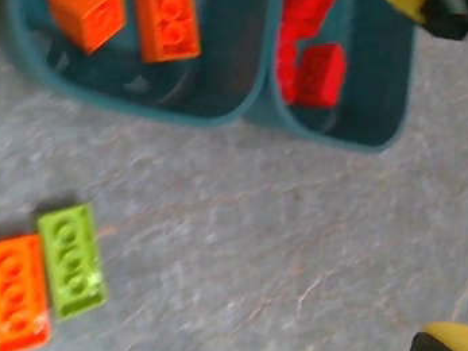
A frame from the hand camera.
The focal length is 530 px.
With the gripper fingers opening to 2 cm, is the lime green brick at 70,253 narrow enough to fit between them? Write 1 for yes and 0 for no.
0
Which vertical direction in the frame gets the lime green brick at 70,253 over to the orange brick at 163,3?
Up
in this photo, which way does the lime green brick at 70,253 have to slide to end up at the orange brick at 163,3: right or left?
Right
